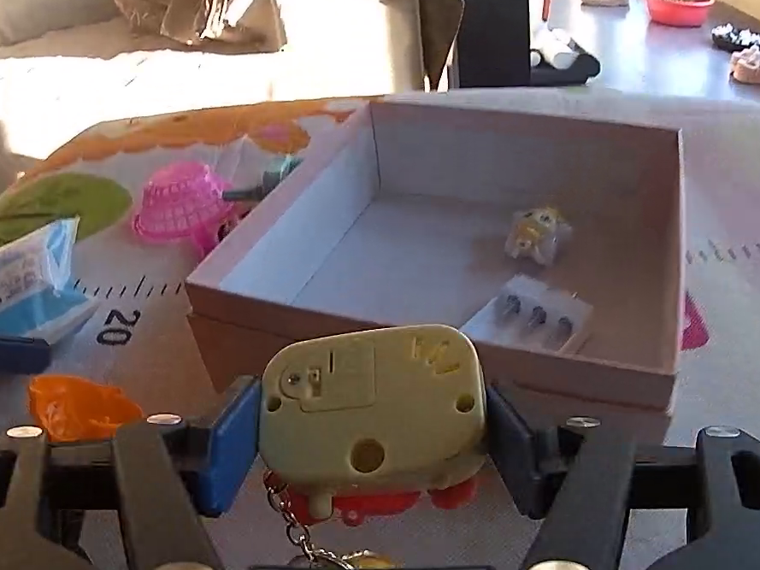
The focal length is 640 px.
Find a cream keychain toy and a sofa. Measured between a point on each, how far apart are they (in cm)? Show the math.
Cream keychain toy: pixel (372, 402), depth ≈ 11.3 cm
Sofa: pixel (63, 67), depth ≈ 112.8 cm
Difference in the image plane ≈ 71.5 cm
Depth difference = 112.8 - 11.3 = 101.5 cm
Distance = √(difference in the image plane² + depth difference²) = √(71.5² + 101.5²) = 124.2 cm
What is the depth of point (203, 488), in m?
0.090
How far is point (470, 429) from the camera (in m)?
0.109
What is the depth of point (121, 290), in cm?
37.6
